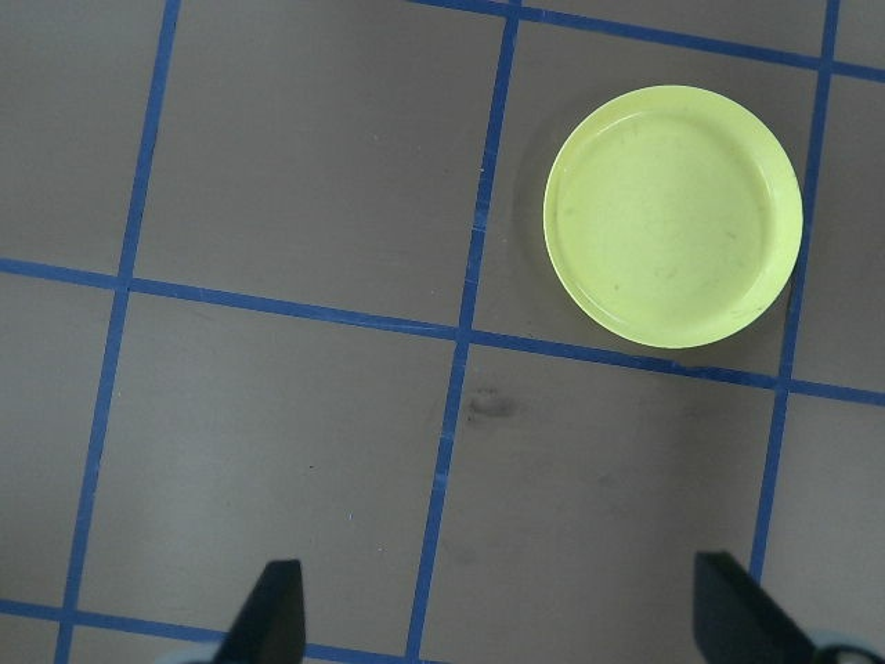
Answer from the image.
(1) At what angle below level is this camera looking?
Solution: 89 degrees
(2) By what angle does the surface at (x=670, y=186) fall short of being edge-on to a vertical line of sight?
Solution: 89 degrees
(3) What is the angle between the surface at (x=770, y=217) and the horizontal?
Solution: 26 degrees
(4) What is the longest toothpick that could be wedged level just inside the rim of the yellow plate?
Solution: 17.3 cm
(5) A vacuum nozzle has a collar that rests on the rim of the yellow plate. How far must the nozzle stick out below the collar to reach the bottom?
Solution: 1.4 cm
